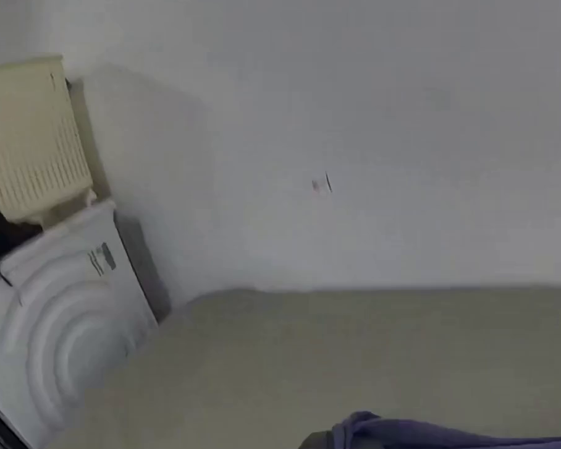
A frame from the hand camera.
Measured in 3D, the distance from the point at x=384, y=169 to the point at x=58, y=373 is 0.917 m.
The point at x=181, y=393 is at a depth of 0.598 m.
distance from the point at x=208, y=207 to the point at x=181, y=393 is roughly 0.530 m
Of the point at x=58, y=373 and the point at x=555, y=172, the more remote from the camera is the point at x=58, y=373.
